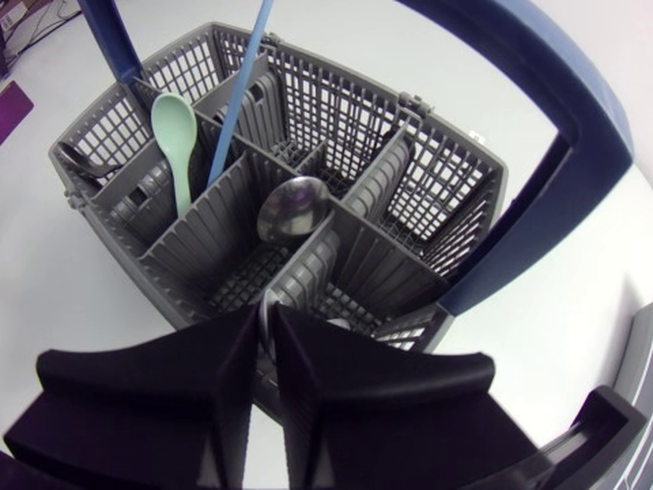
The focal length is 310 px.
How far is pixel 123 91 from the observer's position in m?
0.152

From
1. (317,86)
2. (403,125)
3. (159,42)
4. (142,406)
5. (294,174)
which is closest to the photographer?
(142,406)

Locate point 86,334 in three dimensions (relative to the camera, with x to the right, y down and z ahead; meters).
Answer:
(-0.199, 0.081, 0.197)

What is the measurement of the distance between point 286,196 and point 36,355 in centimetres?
29.1

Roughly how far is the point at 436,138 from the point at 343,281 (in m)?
0.094

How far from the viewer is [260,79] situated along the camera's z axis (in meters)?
0.179

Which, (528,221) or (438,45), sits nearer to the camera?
(528,221)

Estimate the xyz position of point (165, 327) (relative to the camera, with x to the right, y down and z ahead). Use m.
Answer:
(-0.120, 0.065, 0.207)

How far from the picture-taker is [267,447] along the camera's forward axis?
0.184 metres

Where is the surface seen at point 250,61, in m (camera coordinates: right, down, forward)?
(-0.027, -0.073, 0.105)

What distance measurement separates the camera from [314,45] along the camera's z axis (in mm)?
334

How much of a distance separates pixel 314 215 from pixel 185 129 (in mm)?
83

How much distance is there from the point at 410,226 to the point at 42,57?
30.24 inches

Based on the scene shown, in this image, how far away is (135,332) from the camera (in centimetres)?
20.3

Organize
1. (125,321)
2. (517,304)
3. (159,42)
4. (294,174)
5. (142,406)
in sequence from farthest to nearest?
(159,42) → (517,304) → (125,321) → (294,174) → (142,406)

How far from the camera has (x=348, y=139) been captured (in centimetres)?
20.4

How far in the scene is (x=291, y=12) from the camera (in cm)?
36.8

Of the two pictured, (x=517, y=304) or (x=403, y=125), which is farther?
(x=517, y=304)

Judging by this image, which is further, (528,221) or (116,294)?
(116,294)

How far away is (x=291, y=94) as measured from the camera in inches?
7.82

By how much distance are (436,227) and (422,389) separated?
17.2 centimetres

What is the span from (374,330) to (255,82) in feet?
0.582

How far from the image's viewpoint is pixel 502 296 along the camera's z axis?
234 mm
